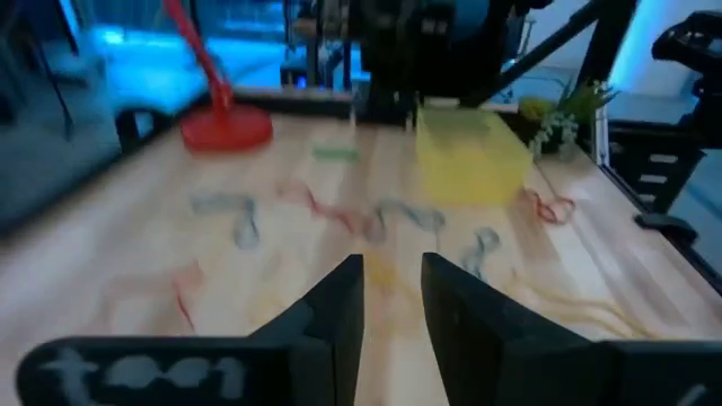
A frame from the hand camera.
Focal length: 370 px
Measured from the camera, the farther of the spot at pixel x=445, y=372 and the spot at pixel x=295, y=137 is the spot at pixel x=295, y=137.
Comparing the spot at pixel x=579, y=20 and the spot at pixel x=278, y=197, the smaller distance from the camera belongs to the spot at pixel x=278, y=197.
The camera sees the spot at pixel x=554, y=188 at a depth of 52.4 cm.
